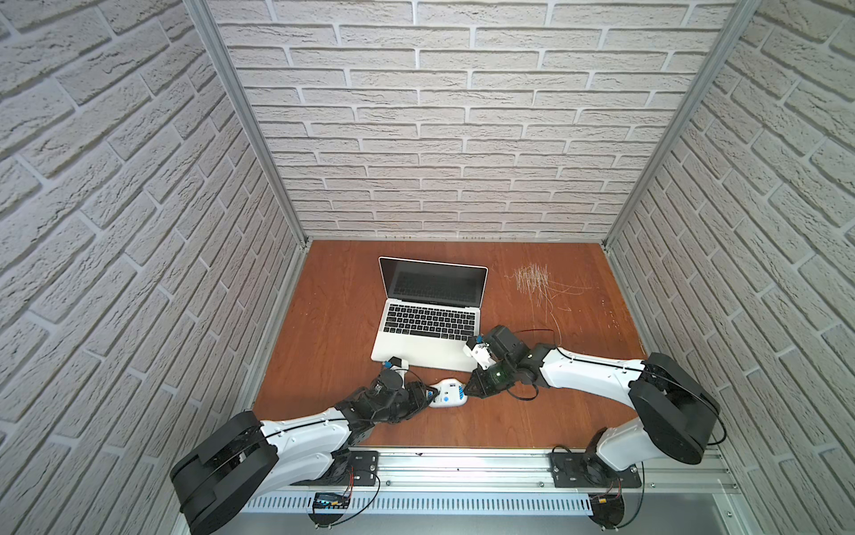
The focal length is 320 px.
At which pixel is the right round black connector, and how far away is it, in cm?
(608, 510), 71.2 cm
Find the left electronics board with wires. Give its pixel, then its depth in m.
(321, 500), 0.737 m
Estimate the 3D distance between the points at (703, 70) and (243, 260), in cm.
129.3
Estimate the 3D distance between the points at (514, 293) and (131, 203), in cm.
97.0
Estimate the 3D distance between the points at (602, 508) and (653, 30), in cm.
110.2
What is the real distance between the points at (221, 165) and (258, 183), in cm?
17.2
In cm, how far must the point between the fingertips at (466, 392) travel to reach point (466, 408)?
4.4
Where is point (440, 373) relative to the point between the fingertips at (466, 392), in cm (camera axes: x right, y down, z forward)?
-6.7, -2.7, 6.8
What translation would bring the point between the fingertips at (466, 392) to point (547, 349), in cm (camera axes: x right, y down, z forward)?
14.8, -15.8, -18.8
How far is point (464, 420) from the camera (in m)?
0.829
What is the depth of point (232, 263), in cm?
84.8
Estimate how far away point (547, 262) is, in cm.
117.4
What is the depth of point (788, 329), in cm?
62.0
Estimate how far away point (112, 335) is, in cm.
53.7
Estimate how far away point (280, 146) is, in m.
0.975
